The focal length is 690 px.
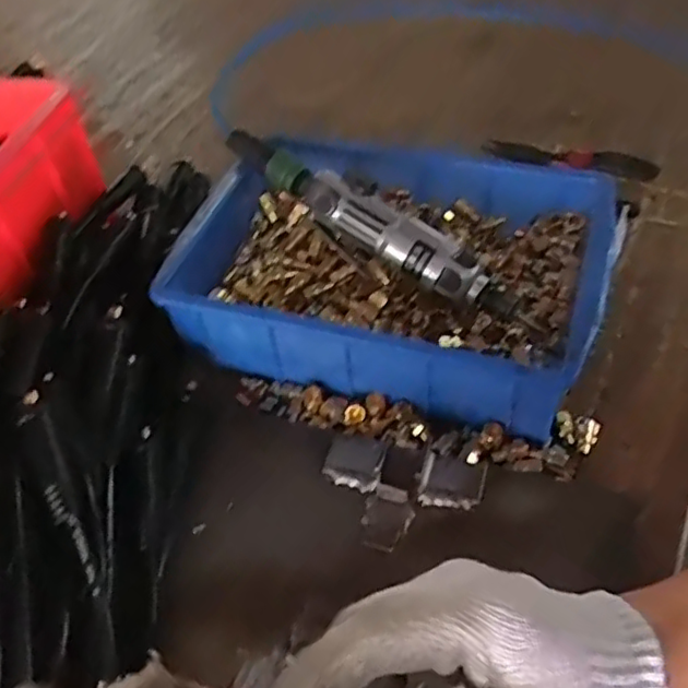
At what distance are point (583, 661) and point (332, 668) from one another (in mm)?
99

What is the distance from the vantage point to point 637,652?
27.7 cm

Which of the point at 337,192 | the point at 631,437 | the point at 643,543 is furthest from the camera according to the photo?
the point at 337,192

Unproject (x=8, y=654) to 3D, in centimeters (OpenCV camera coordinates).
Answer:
(-16.6, 15.3, 33.9)

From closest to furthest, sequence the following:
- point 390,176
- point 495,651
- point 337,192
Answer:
1. point 495,651
2. point 337,192
3. point 390,176

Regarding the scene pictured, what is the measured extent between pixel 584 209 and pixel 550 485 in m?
0.210

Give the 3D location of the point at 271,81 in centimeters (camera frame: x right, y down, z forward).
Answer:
(-9.1, -33.0, 86.5)

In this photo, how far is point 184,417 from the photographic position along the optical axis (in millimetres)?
457

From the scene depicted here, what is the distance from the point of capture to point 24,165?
0.508 m

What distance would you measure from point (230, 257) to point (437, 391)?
207 millimetres

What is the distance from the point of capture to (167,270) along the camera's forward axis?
1.589ft

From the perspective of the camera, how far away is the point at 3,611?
34.9 cm

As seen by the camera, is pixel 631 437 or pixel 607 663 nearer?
pixel 607 663

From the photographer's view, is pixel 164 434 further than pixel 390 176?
No

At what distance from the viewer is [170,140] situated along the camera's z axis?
73.6 centimetres

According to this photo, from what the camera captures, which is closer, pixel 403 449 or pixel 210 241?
pixel 403 449

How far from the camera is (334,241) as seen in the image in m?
0.525

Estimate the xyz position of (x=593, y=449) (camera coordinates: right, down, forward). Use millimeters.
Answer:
(163, 69, 450)

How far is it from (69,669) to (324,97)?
0.718m

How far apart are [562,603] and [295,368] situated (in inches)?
9.89

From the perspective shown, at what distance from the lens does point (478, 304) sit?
1.609ft

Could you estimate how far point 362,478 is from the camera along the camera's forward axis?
1.450 feet

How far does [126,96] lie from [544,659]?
75.9cm
